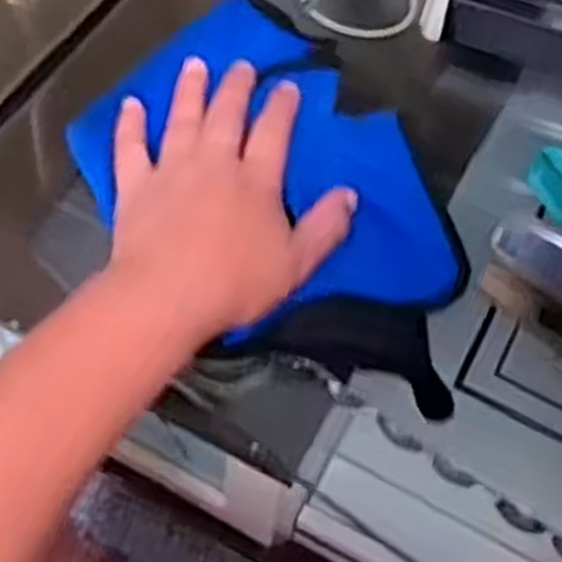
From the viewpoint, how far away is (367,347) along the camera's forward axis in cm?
51.3

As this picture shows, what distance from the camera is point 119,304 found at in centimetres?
43.9

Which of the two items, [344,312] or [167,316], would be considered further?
[344,312]

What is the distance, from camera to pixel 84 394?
1.381ft

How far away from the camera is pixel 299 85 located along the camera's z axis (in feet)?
1.919

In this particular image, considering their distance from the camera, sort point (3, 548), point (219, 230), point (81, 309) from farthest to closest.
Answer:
point (219, 230) > point (81, 309) > point (3, 548)

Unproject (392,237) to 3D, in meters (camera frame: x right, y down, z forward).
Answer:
(0.060, -0.024, 0.541)

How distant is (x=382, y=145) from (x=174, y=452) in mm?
358

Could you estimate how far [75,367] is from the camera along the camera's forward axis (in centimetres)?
42.4

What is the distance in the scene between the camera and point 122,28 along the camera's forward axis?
830 millimetres

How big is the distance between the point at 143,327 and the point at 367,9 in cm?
45.2

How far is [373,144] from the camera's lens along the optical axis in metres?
0.567

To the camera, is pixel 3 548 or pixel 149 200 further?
pixel 149 200

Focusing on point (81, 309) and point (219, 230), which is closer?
point (81, 309)

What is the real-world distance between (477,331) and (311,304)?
0.284 metres

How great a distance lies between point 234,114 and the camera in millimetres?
561

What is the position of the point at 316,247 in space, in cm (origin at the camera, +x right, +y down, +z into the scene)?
(1.8, -1.8, 51.5)

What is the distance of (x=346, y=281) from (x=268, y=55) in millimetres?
155

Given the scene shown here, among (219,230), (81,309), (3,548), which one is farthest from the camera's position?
(219,230)

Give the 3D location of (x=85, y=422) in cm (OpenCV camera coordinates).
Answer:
(-7.9, 5.7, 41.9)

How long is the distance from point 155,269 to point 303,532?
45.0cm

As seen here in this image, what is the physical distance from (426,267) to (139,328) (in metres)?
0.170

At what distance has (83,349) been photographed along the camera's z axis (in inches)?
16.82
